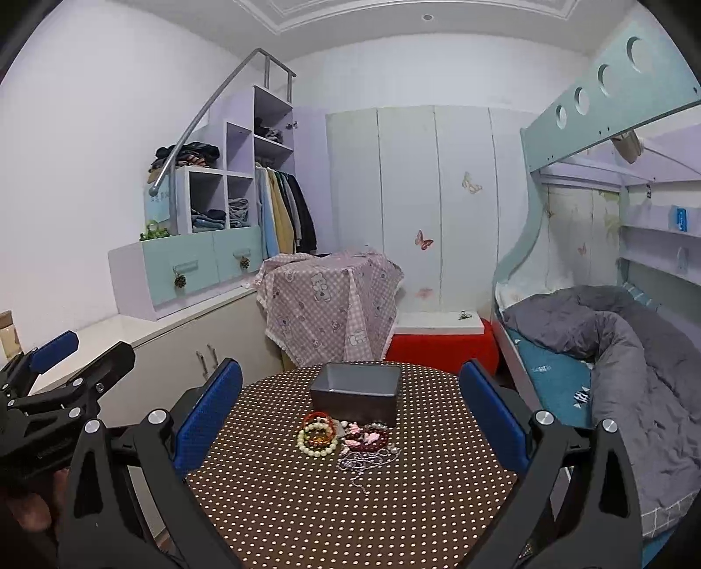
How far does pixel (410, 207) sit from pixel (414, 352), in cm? 93.3 cm
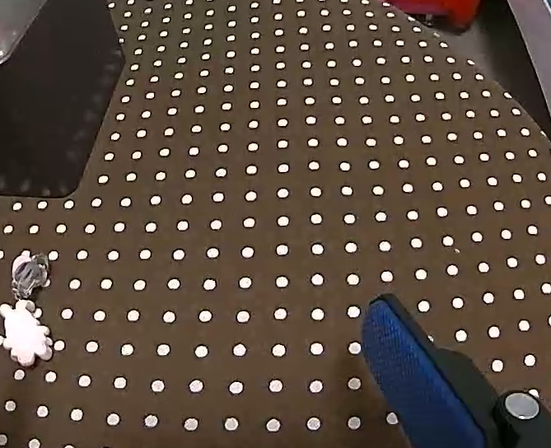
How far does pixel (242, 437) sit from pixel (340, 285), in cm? 5.8 cm
